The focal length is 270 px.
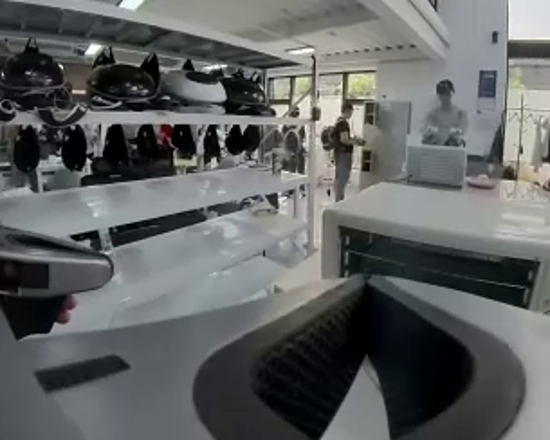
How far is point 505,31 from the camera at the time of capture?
8.297ft

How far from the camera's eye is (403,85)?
415.1 centimetres

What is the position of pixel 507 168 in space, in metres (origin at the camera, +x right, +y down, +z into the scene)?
(3.578, -0.627, 3.174)

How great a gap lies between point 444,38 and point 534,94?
1821mm

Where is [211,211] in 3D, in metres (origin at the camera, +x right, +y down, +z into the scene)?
(-0.577, -0.065, 2.631)

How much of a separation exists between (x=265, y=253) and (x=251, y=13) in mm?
3158

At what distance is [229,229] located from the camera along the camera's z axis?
217.7cm

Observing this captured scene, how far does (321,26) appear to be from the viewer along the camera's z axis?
3.079 m

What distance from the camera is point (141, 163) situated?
8.004ft

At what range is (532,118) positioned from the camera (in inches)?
107.17

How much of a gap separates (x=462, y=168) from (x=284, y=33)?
3486 mm

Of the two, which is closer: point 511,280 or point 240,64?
point 511,280

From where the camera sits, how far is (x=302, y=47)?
3.916 m

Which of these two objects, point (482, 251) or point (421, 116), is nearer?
point (482, 251)

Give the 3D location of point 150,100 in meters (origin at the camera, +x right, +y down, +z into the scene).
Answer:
(-0.628, -0.532, 1.257)

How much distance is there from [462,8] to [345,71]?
277.3cm

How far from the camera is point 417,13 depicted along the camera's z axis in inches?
93.35

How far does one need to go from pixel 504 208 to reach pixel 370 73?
5.510m

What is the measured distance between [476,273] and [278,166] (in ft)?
5.838

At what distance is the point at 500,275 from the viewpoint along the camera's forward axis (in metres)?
0.322

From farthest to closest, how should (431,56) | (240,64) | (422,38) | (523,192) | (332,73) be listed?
(332,73)
(431,56)
(422,38)
(240,64)
(523,192)

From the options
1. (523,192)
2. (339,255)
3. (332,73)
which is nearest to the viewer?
(339,255)

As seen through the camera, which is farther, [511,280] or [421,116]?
[421,116]
